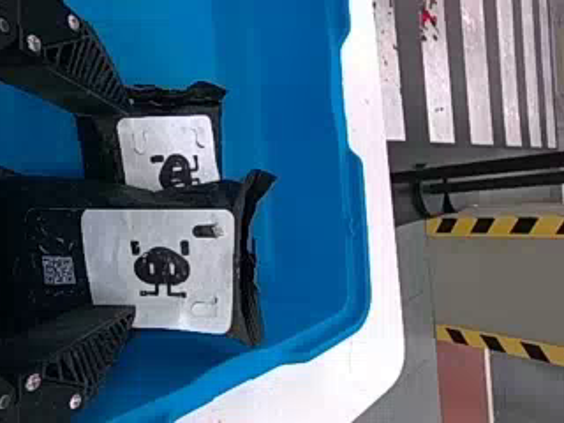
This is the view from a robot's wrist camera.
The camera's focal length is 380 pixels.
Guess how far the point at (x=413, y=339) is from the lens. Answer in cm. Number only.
212.3
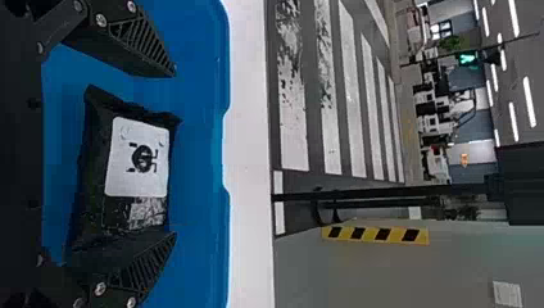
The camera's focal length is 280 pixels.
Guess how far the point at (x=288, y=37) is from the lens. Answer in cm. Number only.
225.2
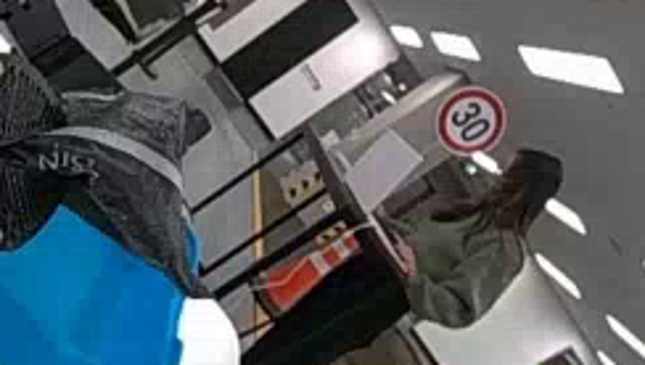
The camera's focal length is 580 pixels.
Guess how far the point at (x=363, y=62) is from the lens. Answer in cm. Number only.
727.9
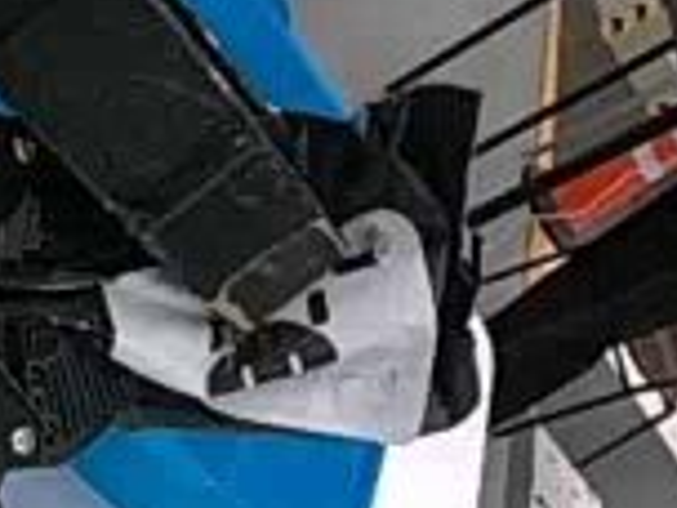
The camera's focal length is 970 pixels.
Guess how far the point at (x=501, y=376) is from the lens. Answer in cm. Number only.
207.6
